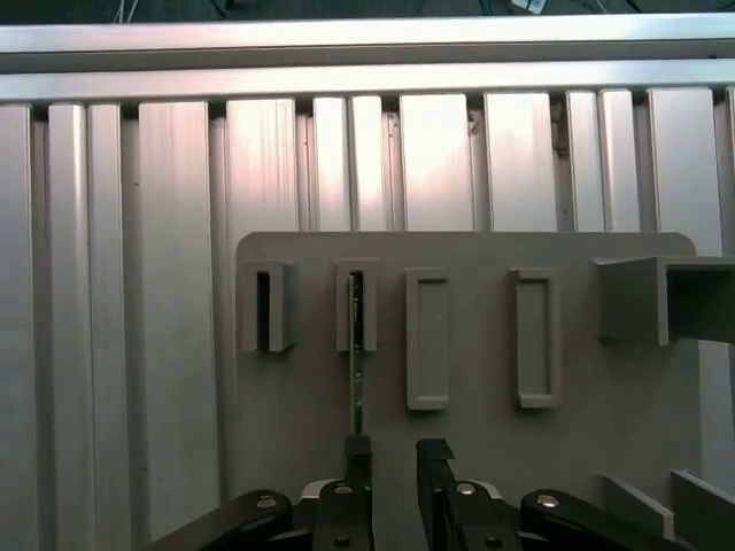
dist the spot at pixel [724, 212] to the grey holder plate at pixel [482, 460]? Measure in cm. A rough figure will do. approx 17 centimetres
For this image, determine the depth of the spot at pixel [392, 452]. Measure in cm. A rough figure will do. I'd estimate 20 centimetres.
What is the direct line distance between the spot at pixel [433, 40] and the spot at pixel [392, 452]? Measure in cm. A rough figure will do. The distance is about 19 centimetres.
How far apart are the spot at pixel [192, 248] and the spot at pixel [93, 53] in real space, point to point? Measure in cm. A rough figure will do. About 10 centimetres apart.
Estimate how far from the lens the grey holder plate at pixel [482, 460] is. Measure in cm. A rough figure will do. Its depth is about 20 centimetres.
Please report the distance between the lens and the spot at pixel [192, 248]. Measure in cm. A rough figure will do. 21 centimetres, roughly.
